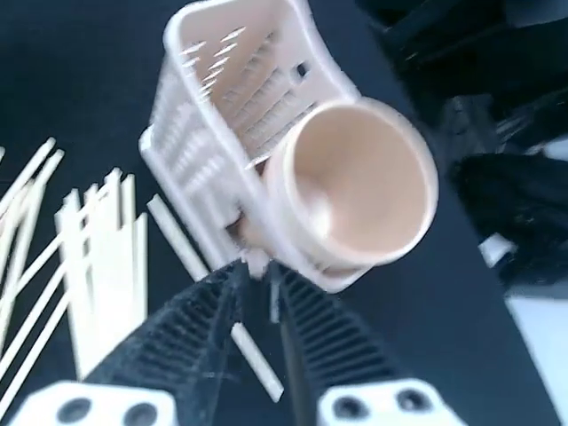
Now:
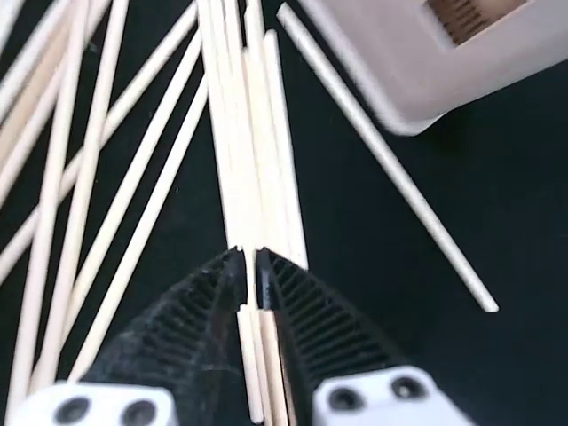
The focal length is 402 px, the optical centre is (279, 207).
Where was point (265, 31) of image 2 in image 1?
[137, 216]
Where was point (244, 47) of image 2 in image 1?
[121, 228]
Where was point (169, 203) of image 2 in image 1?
[56, 332]
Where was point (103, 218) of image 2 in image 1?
[12, 342]
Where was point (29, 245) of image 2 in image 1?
out of view
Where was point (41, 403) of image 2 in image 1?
on the gripper
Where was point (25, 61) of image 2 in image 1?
out of view
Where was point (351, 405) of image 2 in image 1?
on the gripper
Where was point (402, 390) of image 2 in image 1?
on the gripper
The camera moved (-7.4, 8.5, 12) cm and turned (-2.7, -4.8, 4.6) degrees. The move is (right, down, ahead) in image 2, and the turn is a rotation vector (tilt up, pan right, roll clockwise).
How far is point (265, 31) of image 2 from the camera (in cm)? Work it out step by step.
Match in image 1: (137, 216)
Lens distortion: small
With the camera's turn undone = (137, 216) rotated by (2.7, 4.8, -4.6) degrees = (174, 207)
Shift in y = 207 - 31 = 176 px
Pixels from centre = 207 - 207 = 0 px
Depth = (focal length × move down - pixels from centre × move ahead) / shift = (402 × 8.5 - 0 × 12) / 176 = (3417 - 0) / 176 = 3417 / 176 = 19.4 cm
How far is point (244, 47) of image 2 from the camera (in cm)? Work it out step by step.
Match in image 1: (121, 228)
Lens distortion: small
With the camera's turn undone = (121, 228) rotated by (2.7, 4.8, -4.6) degrees = (160, 220)
Shift in y = 220 - 47 = 173 px
Pixels from centre = 220 - 207 = 13 px
Depth = (focal length × move down - pixels from centre × move ahead) / shift = (402 × 8.5 - 13 × 12) / 173 = (3417 - 156) / 173 = 3261 / 173 = 18.8 cm
